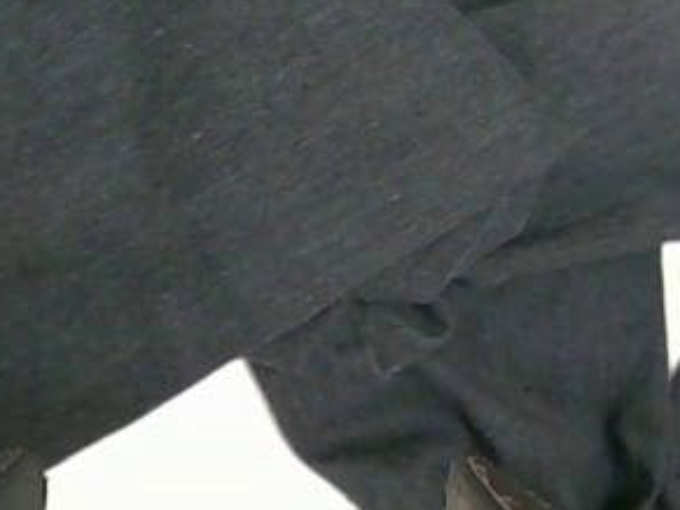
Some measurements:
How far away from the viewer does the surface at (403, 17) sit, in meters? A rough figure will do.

0.26 m.

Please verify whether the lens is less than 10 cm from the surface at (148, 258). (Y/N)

N.

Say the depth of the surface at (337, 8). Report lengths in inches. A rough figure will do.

10 in.

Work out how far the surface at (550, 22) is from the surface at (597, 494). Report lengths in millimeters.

213 mm.

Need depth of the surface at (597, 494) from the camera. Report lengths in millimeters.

400 mm.

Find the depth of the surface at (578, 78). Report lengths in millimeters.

286 mm.

